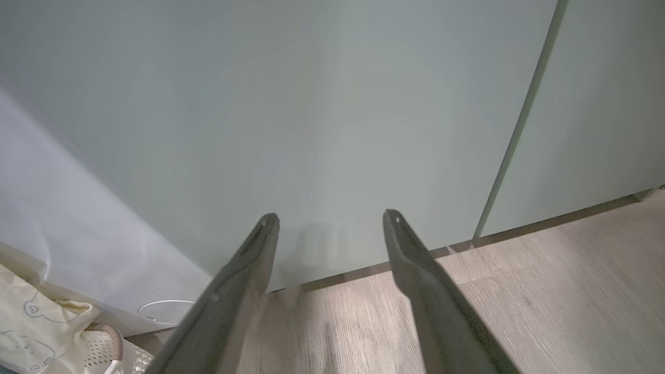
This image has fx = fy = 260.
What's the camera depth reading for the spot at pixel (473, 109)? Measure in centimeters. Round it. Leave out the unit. 25
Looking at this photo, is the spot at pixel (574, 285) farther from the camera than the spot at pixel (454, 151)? yep
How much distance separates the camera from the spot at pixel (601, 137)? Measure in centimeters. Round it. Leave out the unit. 31
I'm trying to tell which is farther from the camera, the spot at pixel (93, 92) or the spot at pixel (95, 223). spot at pixel (95, 223)
